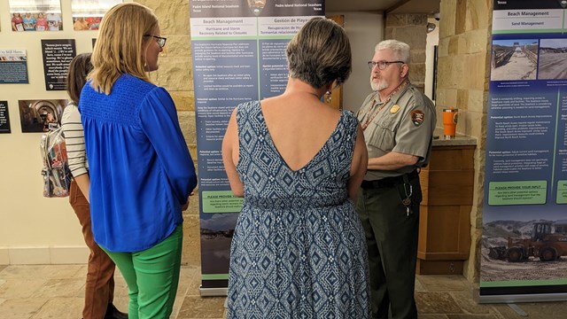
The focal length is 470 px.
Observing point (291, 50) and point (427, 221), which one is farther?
point (427, 221)

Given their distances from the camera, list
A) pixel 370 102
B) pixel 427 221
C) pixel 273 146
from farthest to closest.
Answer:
pixel 427 221
pixel 370 102
pixel 273 146

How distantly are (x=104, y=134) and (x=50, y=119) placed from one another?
2308 millimetres

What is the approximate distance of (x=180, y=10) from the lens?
10.9 ft

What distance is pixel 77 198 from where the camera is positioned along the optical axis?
2434mm

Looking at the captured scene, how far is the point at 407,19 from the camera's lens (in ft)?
18.2

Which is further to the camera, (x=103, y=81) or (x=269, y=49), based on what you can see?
(x=269, y=49)

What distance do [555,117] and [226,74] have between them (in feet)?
6.56

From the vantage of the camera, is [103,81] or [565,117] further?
[565,117]

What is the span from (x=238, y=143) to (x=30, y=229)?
9.87 feet

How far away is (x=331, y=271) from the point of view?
1439mm

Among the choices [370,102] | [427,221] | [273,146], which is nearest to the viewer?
[273,146]

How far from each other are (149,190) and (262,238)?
459 mm

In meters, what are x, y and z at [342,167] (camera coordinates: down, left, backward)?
(0.03, -0.18, -1.43)

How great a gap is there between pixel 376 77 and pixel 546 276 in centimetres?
173

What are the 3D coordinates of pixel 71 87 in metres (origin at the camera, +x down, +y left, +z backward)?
(-0.36, 1.06, -2.34)

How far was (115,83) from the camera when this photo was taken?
157 cm

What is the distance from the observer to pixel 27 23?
3457 millimetres

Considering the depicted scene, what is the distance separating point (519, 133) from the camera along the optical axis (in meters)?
2.83

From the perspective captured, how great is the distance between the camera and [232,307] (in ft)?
5.01

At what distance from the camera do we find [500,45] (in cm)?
275

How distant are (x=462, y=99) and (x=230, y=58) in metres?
1.70

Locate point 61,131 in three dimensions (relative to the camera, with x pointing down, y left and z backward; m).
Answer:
(-0.15, 1.18, -2.48)
